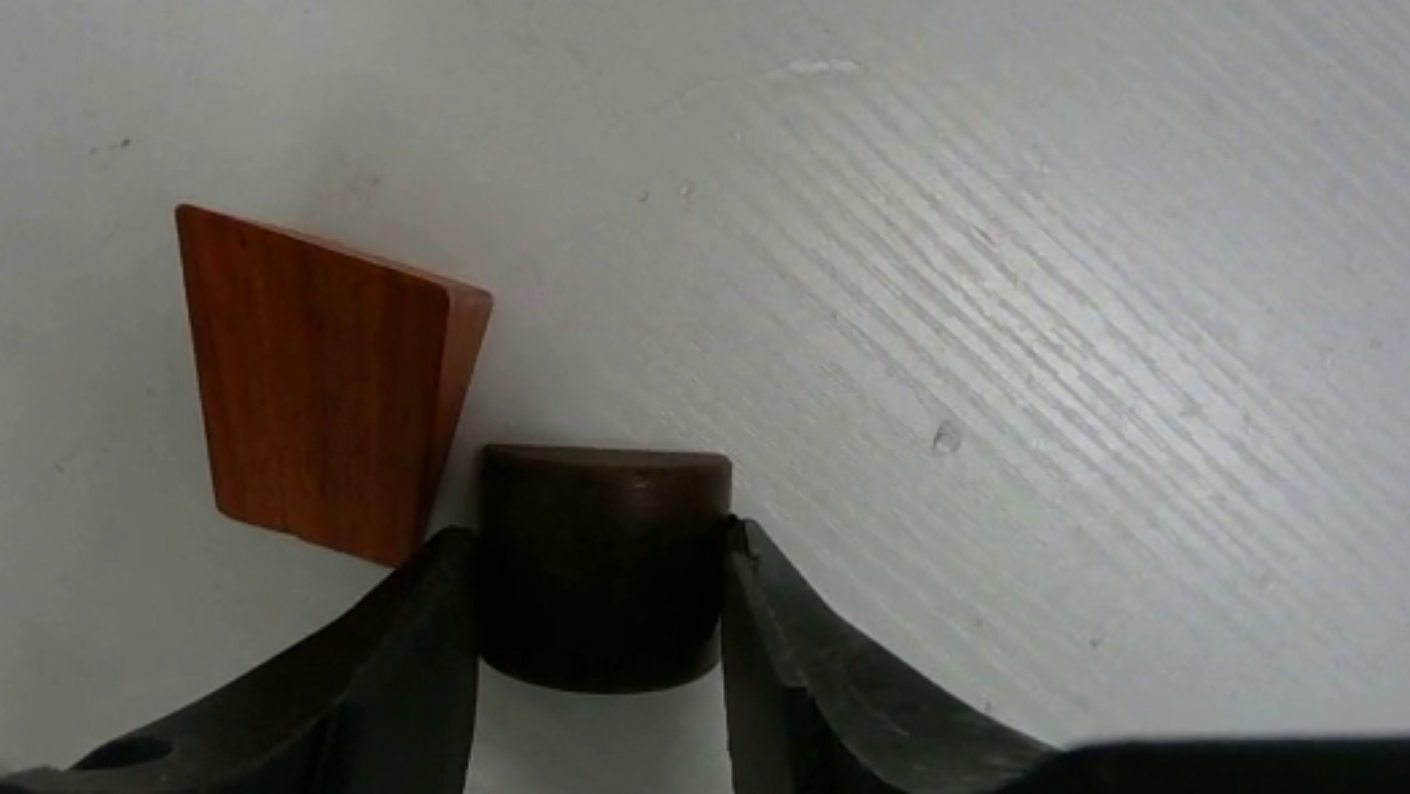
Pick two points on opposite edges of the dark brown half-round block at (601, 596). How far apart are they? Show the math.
Real size ≈ 3.1 cm
Edge pixels: (599, 691), (606, 451)
Apparent size = sqrt((606 - 599)^2 + (691 - 451)^2) = 240 px
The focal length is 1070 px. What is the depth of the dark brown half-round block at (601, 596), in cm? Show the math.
Distance = focal length * real size / apparent size = 1070 * 3.1 / 240 = 13.8 cm
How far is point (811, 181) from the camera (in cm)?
14.4
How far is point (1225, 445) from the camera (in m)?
0.149
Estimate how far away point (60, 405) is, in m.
0.144
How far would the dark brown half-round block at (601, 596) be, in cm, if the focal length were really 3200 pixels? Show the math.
Distance = focal length * real size / apparent size = 3200 * 3.1 / 240 = 41.3 cm
